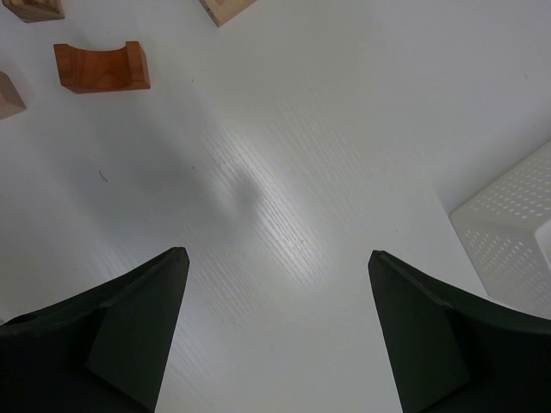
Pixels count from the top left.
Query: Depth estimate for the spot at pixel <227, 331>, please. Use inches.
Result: ~12.9 inches.
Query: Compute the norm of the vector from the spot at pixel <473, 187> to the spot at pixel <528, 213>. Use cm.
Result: ~8.1 centimetres.
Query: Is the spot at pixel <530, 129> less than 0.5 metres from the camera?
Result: Yes.
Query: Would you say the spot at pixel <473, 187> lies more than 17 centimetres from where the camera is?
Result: Yes.
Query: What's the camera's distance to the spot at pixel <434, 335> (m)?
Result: ~0.088 metres.
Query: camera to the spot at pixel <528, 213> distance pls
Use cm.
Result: ~29.0 centimetres.
